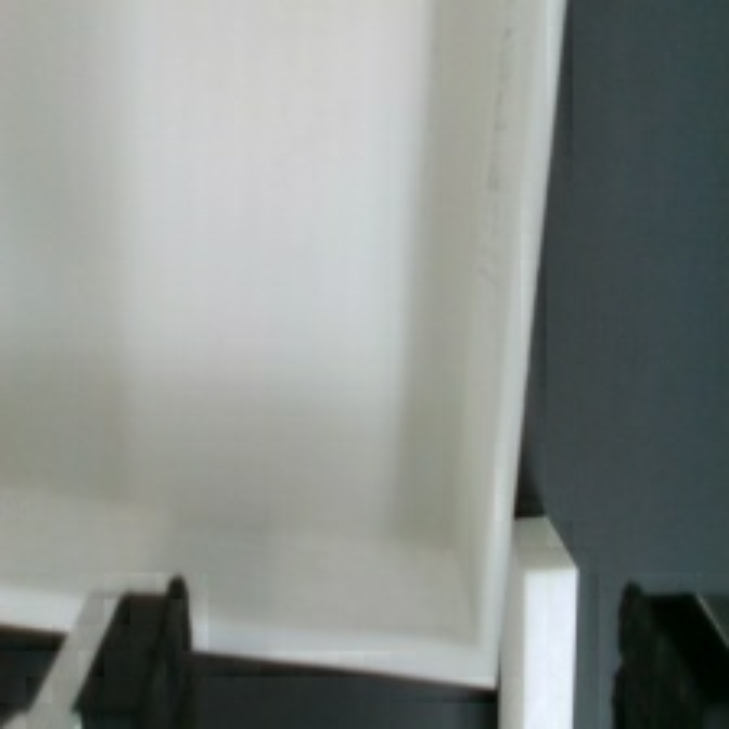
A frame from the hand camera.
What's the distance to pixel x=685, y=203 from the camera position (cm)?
21.3
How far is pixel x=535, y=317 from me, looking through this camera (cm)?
21.6
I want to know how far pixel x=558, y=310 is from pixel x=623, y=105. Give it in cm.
5.2
